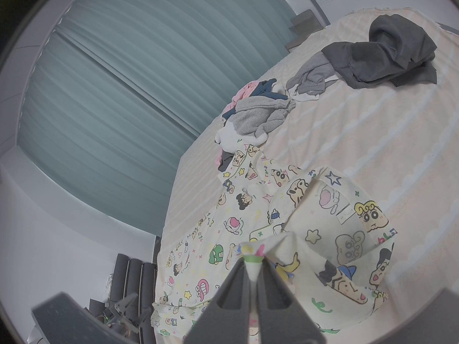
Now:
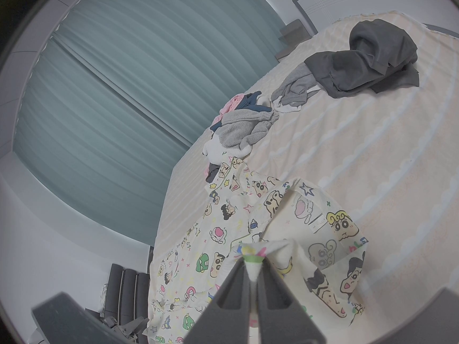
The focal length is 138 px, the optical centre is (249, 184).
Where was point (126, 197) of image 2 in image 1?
[132, 187]
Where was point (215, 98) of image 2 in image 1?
[223, 87]
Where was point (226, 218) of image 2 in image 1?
[242, 208]
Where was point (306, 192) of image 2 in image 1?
[333, 182]
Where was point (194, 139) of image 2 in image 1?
[202, 128]
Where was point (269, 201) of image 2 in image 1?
[293, 190]
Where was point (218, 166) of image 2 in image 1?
[232, 154]
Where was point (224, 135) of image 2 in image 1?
[238, 122]
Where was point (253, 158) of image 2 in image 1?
[270, 146]
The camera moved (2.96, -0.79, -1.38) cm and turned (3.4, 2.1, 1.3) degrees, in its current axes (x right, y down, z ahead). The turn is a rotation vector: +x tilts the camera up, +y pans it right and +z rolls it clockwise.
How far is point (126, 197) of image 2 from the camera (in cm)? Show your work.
Match in image 1: (132, 187)
Lens distortion: too large to triangulate
Estimated depth ≈ 129.4 cm
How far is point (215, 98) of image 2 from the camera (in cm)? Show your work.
Match in image 1: (223, 87)
Lens distortion: too large to triangulate
Estimated depth ≈ 116.9 cm
